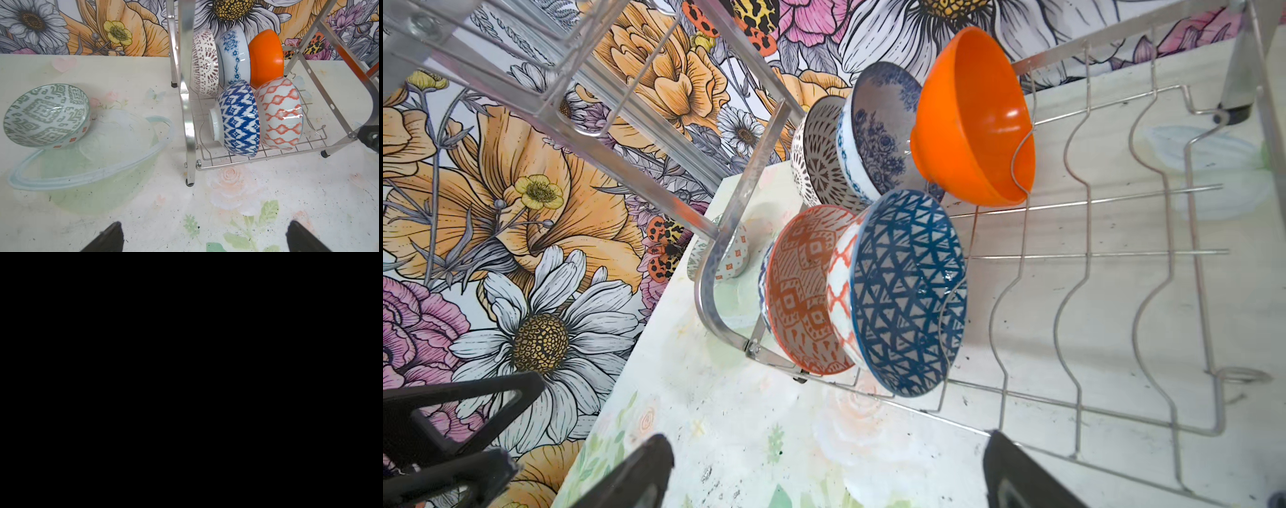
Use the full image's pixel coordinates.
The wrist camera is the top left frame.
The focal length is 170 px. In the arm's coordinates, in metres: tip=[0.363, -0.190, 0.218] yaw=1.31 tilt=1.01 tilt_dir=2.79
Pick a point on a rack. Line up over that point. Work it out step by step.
Rack: at (187, 97)
Where the gripper would land: (186, 241)
Error right in the image ≈ -0.012 m
Error up in the image ≈ 0.139 m
Image right, in the arm's axes = (cos(yaw), sin(yaw)) = (cos(1.31), sin(1.31)) = (0.258, 0.966)
Image up, in the arm's axes = (-sin(yaw), cos(yaw)) = (-0.966, 0.258)
Move = error right · image right + error up · image up = -0.012 · (0.258, 0.966) + 0.139 · (-0.966, 0.258) = (-0.137, 0.024) m
Goal = tip + move = (0.363, -0.190) + (-0.137, 0.024) = (0.226, -0.166) m
Length of the move = √((-0.137)² + 0.024²) = 0.139 m
Lined up already (within 0.02 m)? 0.139 ≥ 0.02, so no
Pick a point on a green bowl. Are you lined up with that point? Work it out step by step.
Green bowl: at (46, 114)
Where the gripper would land: (186, 241)
Error right in the image ≈ -0.270 m
Error up in the image ≈ 0.192 m
Image right, in the arm's axes = (cos(yaw), sin(yaw)) = (cos(1.31), sin(1.31)) = (0.258, 0.966)
Image up, in the arm's axes = (-sin(yaw), cos(yaw)) = (-0.966, 0.258)
Move = error right · image right + error up · image up = -0.270 · (0.258, 0.966) + 0.192 · (-0.966, 0.258) = (-0.255, -0.211) m
Goal = tip + move = (0.363, -0.190) + (-0.255, -0.211) = (0.108, -0.401) m
Length of the move = √((-0.255)² + (-0.211)²) = 0.331 m
Lined up (within 0.02 m)? 0.331 ≥ 0.02, so no
